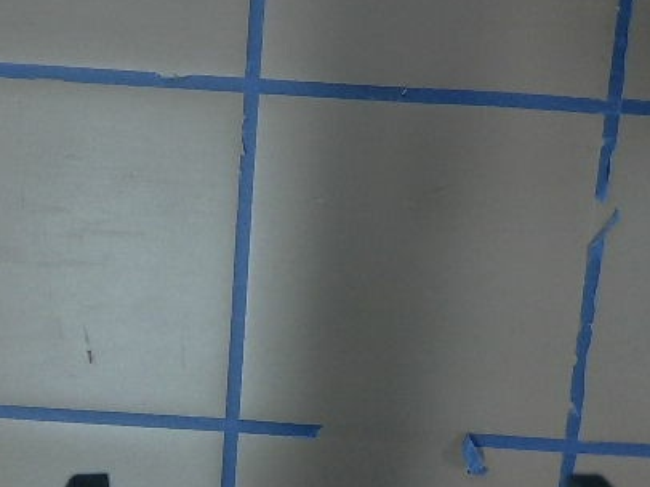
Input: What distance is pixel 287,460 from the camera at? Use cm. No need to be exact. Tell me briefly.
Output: Roughly 53 cm from the viewpoint.
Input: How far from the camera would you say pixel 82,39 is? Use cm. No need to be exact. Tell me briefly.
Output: 48 cm from the camera.
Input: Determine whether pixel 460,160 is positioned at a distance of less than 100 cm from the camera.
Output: Yes.
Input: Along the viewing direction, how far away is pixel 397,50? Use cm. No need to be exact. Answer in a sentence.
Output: Its depth is about 49 cm.
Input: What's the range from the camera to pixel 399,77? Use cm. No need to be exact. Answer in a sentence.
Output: The camera is 49 cm from pixel 399,77.
